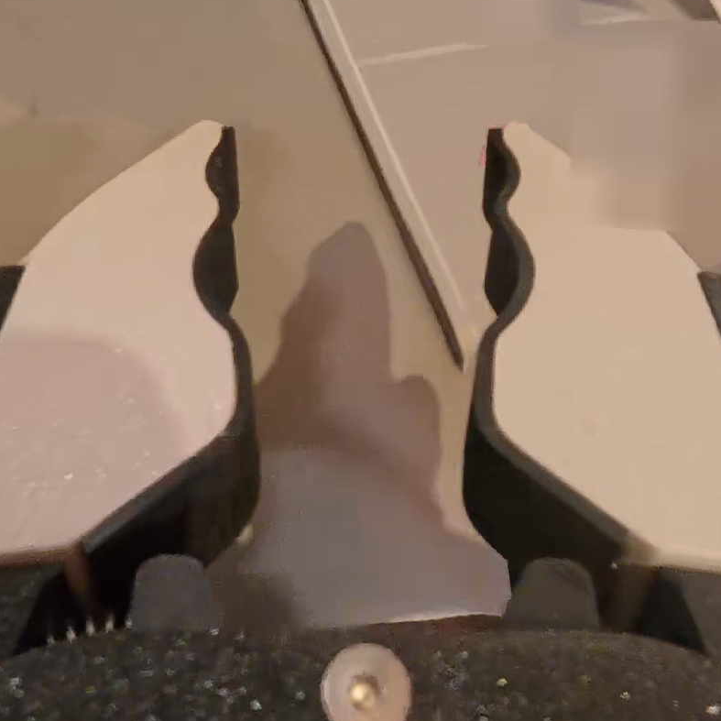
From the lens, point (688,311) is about 3 inches away.
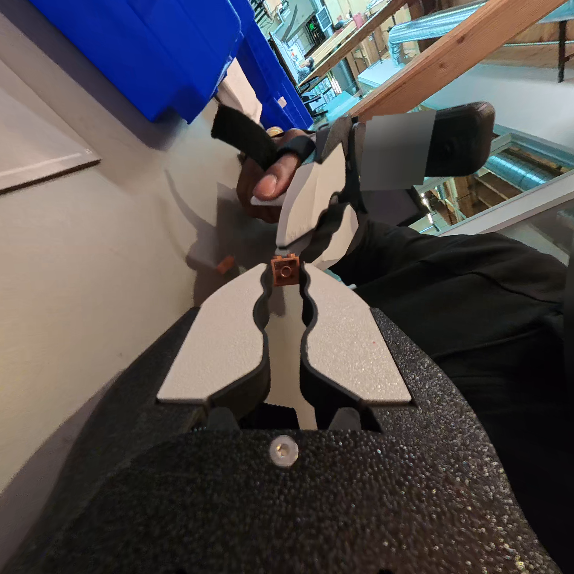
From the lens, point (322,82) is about 194 inches away.
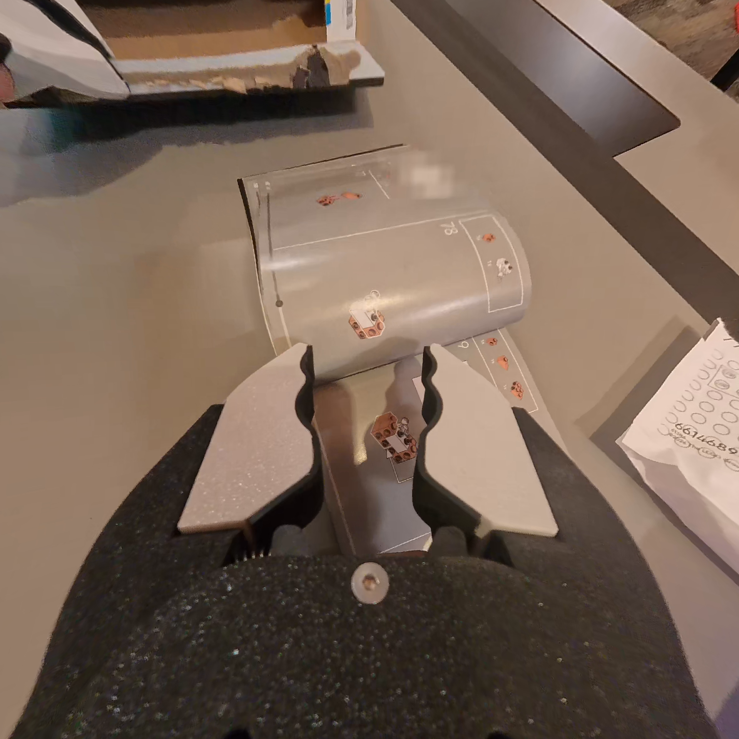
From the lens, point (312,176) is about 8 inches away.
